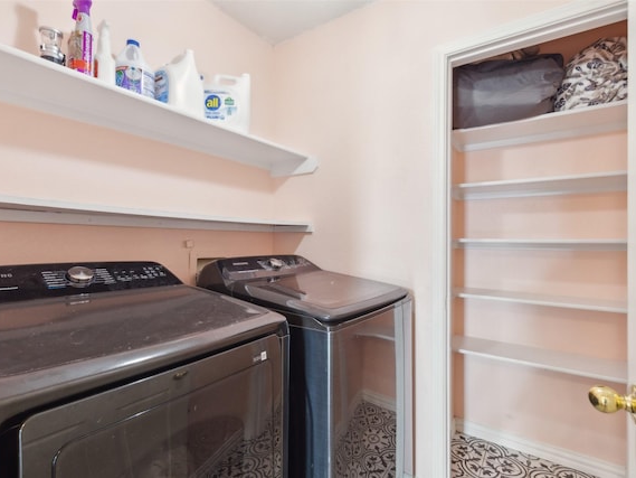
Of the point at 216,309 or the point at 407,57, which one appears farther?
the point at 407,57

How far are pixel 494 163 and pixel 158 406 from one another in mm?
2158

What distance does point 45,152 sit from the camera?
1.22 meters

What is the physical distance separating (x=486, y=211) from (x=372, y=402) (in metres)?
1.40

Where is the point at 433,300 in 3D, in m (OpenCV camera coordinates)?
(0.56, 0.30, 1.62)

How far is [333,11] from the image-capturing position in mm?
1923

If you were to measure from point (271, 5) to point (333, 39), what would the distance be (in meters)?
0.40

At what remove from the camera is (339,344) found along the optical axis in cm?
115

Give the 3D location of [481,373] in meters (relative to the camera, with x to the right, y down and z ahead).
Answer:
(1.03, 0.85, 2.09)

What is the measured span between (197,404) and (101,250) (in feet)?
3.00

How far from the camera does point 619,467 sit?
5.68 feet

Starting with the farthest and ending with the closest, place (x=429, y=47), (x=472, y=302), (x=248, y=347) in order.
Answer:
(x=472, y=302) → (x=429, y=47) → (x=248, y=347)

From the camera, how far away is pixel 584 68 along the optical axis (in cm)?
167

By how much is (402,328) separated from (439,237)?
469 millimetres

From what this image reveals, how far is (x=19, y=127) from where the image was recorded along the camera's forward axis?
3.78 ft

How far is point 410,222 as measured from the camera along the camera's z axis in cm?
171

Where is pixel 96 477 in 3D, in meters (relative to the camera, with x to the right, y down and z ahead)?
(-0.42, 0.45, 0.61)

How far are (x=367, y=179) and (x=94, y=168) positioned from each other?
4.31ft

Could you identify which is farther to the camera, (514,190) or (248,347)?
(514,190)

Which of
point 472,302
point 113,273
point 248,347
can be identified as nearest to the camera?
point 248,347

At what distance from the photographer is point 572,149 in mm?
1841

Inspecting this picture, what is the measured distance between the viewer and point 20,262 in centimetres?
114

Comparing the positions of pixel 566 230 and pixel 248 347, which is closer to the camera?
pixel 248 347
